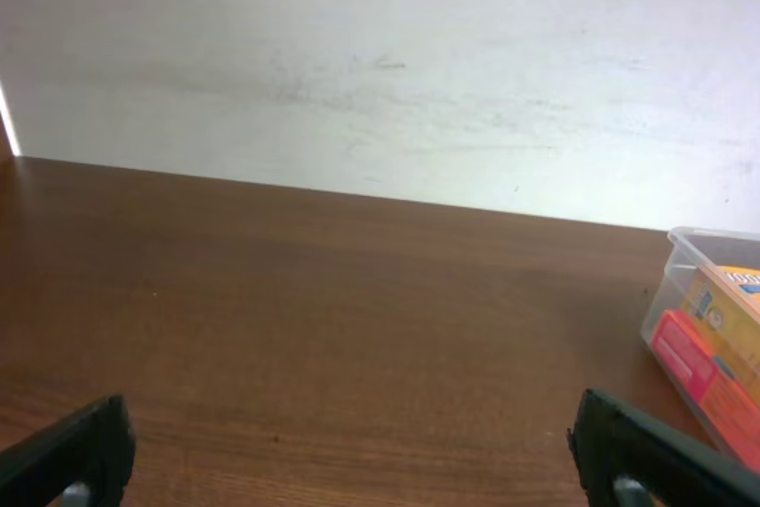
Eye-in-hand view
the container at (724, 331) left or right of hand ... right
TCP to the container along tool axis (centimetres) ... 20
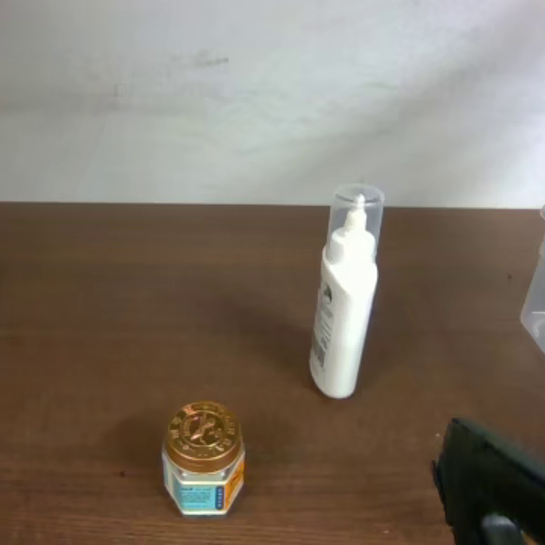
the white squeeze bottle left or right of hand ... right
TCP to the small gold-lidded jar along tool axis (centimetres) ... 11
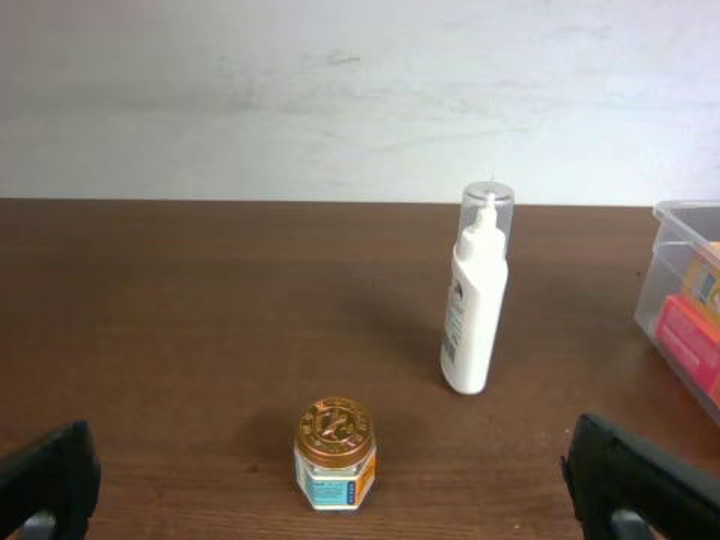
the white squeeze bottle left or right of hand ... right
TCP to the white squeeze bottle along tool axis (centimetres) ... 19
